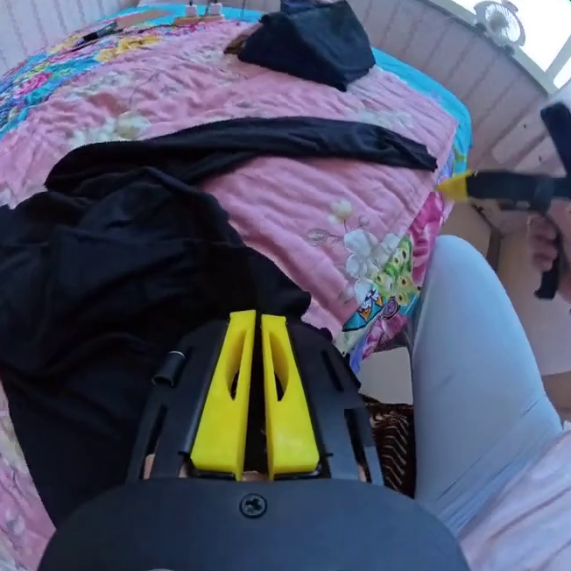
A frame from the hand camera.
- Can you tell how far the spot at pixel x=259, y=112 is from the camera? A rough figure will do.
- Relative to the camera, the spot at pixel x=259, y=112 sits at a depth of 32cm.
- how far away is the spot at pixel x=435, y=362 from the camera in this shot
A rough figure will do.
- The spot at pixel x=435, y=362 has a depth from the camera of 27cm.
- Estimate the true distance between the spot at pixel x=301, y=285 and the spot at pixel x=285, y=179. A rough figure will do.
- The estimated distance from the spot at pixel x=285, y=179 to the spot at pixel x=301, y=285 is 13cm.
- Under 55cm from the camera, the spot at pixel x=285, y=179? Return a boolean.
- true
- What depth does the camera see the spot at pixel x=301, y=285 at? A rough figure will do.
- The spot at pixel x=301, y=285 appears at a camera distance of 24cm.
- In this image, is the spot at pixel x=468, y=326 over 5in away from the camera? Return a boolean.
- true
